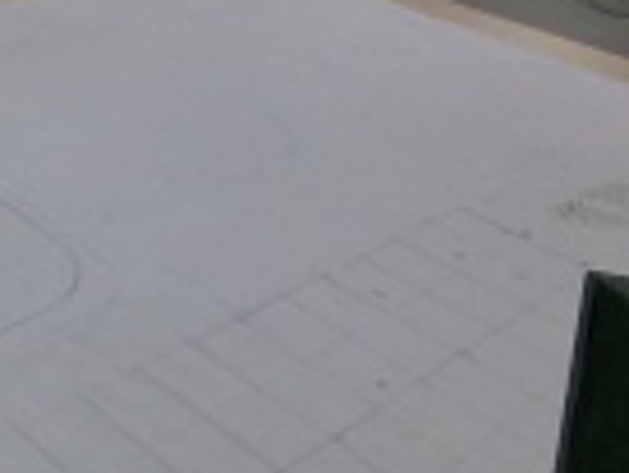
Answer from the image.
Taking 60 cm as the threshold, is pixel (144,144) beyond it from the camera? No
